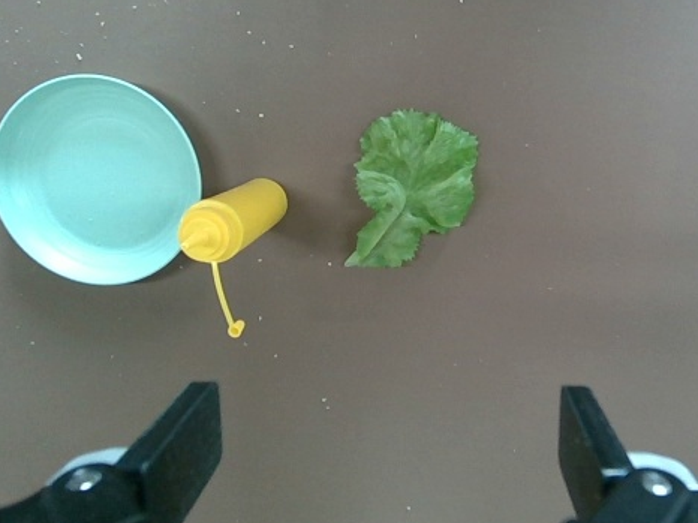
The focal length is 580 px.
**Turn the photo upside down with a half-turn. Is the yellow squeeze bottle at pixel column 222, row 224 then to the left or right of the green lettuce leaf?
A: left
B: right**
B

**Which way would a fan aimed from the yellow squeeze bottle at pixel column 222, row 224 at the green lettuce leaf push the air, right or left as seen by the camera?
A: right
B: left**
A

